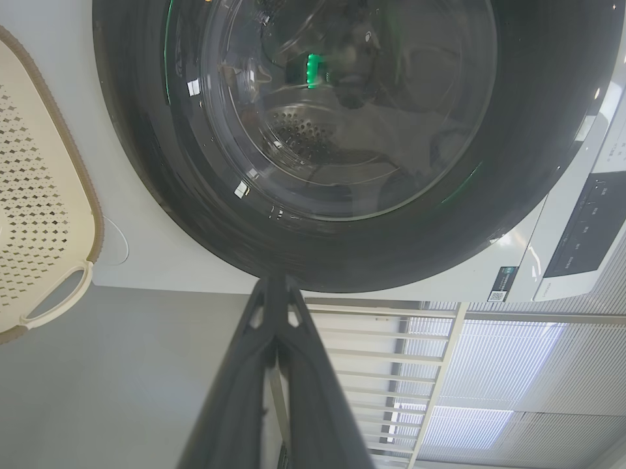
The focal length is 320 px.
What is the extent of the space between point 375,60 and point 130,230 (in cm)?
39.1

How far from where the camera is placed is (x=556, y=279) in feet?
1.437

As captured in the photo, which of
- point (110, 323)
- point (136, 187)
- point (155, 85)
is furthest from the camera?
point (110, 323)

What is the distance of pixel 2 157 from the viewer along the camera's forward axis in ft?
1.133

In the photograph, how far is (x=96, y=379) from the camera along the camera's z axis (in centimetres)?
54.4

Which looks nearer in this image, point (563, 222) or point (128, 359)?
point (563, 222)

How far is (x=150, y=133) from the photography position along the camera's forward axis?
1.033 ft

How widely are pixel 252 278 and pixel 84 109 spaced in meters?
0.308

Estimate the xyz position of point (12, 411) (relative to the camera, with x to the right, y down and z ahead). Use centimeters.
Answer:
(-40.9, 24.4, 38.5)

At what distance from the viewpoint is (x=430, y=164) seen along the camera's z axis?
0.350m

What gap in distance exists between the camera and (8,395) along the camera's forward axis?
0.380 meters

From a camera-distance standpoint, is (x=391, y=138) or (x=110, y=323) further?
(x=110, y=323)

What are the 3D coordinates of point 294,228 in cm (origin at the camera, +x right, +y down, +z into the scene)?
(-2.2, -0.6, 38.6)

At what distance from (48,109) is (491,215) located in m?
0.498

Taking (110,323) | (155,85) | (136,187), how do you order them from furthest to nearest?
(110,323) > (136,187) > (155,85)

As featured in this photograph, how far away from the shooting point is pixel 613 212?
1.255 ft

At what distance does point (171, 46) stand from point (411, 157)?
0.269m

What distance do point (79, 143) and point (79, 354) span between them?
362 mm

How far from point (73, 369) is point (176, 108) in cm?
47.4

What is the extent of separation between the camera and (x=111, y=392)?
0.581 m

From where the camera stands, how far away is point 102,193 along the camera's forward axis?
1.346 ft

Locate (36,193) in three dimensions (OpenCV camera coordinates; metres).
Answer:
(-0.358, -0.054, 0.373)

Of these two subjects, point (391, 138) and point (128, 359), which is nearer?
point (391, 138)
